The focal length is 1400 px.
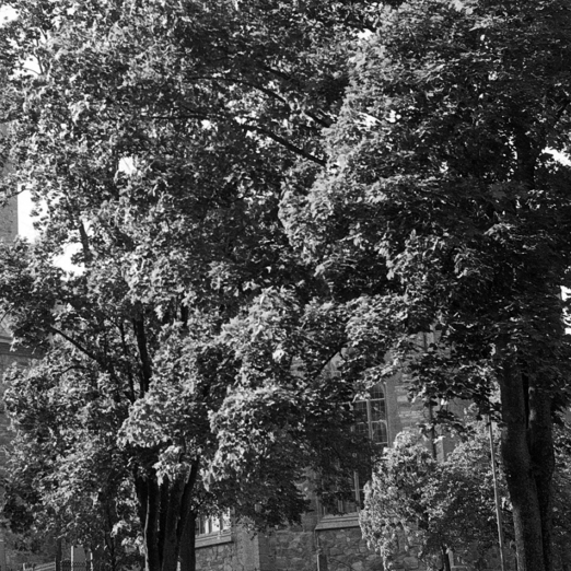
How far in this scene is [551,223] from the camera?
616 inches

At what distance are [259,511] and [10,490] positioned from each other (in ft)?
22.2

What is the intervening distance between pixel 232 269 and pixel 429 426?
3588mm

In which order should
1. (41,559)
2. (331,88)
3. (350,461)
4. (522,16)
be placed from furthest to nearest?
(41,559)
(350,461)
(331,88)
(522,16)

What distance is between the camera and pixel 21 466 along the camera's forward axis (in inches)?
1426

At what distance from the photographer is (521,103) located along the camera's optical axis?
1546 centimetres

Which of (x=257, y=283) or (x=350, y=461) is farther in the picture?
(x=350, y=461)

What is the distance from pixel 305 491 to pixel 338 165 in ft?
126

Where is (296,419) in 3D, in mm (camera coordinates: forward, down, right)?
(17363, 1657, 138)

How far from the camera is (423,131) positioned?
15.4m

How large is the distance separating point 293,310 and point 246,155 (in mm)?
2315

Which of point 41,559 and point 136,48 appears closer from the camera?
point 136,48

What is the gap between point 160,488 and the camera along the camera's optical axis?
1050 inches

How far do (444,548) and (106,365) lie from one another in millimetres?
27788

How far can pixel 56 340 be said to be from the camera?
27.7 m

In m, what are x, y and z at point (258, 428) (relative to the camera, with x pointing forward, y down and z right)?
(16.97, 1.73, -0.33)

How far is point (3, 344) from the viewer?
59.9 meters

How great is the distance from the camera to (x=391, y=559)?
59.5 meters

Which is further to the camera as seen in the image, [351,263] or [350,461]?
[350,461]

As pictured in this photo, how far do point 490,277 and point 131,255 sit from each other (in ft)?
21.0

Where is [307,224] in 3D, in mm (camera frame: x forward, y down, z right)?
(16073, -700, 255)

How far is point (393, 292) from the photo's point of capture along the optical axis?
660 inches

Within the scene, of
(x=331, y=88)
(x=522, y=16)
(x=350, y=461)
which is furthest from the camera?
(x=350, y=461)
